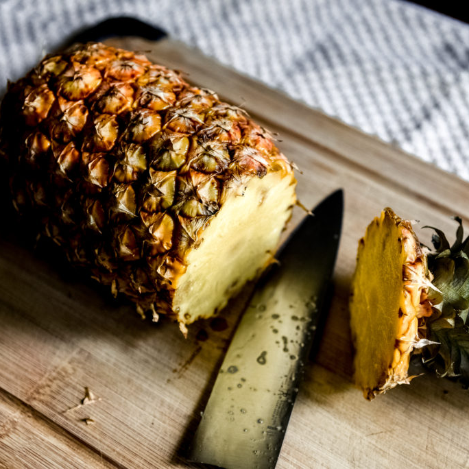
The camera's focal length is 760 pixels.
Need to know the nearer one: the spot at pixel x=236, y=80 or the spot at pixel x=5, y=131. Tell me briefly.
That would be the spot at pixel x=5, y=131.
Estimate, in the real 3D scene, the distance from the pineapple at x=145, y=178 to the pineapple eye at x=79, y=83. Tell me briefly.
Close to 6.9 centimeters.
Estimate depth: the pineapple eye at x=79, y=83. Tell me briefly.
40.2 centimeters or so.
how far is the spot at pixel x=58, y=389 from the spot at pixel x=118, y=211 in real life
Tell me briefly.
About 11.4 centimeters.
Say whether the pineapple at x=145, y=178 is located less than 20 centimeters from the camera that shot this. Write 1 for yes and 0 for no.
0
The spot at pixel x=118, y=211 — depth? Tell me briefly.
I'd say 37.9 centimeters.
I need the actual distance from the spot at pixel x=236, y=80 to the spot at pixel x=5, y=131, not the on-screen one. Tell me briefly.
About 18.5 centimeters, straight-line.
